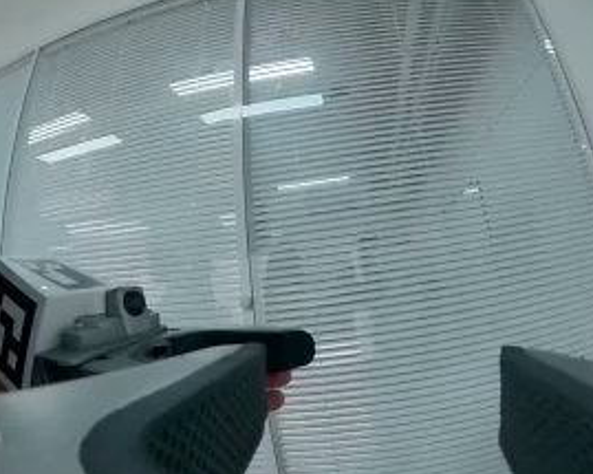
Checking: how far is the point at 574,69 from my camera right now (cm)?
78.3 cm, roughly.
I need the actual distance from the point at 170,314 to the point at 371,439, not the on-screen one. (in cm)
Close to 64.7 cm.
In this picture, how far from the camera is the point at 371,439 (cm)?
I'd estimate 83.6 cm.
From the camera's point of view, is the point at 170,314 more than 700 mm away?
Yep
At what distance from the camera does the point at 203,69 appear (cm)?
Around 106.6 cm.
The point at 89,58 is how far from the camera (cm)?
Estimated at 119.2 cm.
